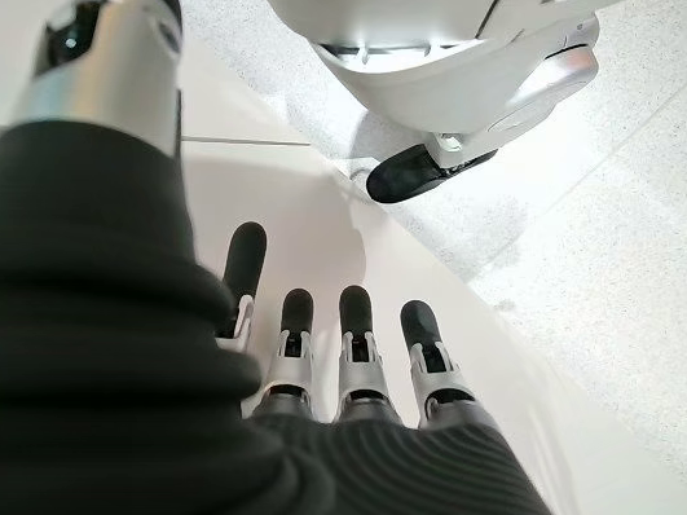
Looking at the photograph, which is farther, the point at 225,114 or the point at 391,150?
the point at 391,150

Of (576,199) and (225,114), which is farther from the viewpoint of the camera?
(576,199)

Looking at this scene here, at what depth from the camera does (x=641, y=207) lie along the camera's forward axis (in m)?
0.564

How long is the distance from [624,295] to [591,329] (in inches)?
2.37

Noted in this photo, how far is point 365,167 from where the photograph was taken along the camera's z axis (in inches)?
21.91

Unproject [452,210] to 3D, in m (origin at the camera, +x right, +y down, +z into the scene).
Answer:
(0.153, -0.069, 0.588)

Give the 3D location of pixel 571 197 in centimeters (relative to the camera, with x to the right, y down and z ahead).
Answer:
(30.0, -8.3, 57.0)

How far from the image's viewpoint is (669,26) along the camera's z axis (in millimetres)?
509

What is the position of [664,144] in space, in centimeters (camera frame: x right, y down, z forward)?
(39.8, -14.5, 54.3)

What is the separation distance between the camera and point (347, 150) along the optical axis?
557 millimetres

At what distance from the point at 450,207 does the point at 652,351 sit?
0.317 m

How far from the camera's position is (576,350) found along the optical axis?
0.608 m

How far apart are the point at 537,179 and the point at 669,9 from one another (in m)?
0.238

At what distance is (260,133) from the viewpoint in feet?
1.174

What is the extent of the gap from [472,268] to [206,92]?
1.425ft

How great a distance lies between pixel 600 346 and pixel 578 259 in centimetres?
12.1

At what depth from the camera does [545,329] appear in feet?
1.998

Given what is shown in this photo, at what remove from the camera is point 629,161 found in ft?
1.813

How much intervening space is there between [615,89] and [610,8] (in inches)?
3.86

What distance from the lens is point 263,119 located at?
0.409 metres
